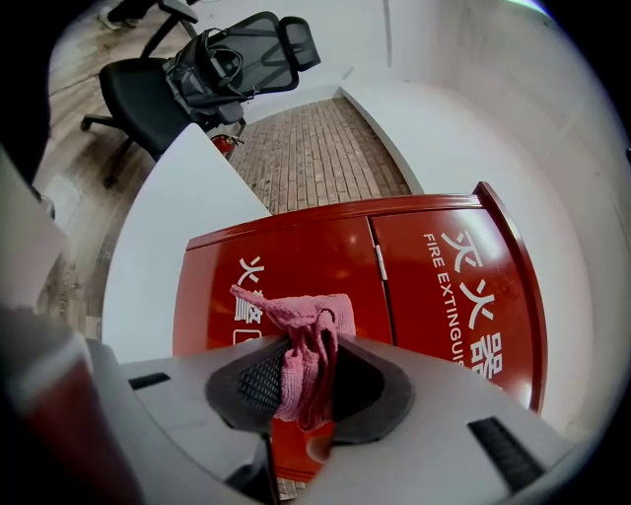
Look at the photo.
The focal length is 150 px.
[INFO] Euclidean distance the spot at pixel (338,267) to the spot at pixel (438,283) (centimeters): 10.2
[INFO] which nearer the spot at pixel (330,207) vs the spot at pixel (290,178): spot at pixel (330,207)
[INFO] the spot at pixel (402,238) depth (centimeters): 14.5
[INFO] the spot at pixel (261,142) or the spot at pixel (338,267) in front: spot at pixel (338,267)
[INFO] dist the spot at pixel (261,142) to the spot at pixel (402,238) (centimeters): 171.1
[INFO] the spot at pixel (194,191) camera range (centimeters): 25.9
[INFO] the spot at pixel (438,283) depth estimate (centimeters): 11.9
